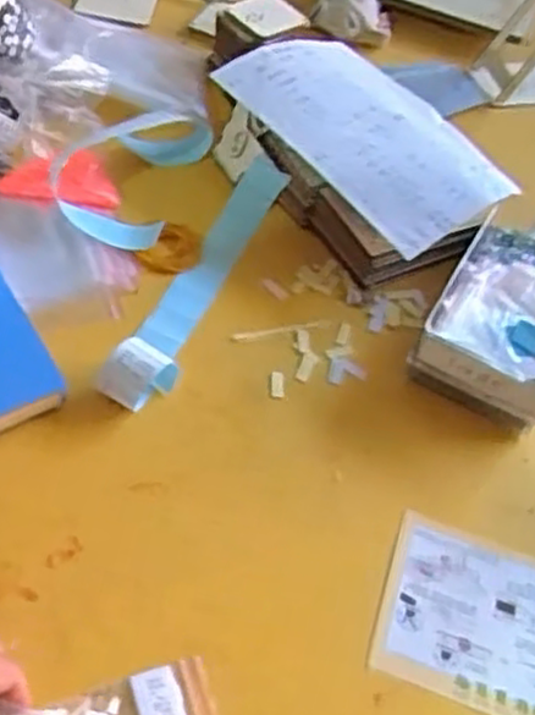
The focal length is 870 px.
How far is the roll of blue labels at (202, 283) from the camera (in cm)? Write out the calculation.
Opposite edges: (284, 174), (117, 404)
True span ≈ 26.1 cm
Apparent span = √((284 − 117)² + (404 − 174)²) = 284 px
Depth = focal length × true span / apparent span = 870 × 26.1 / 284 = 80.0 cm
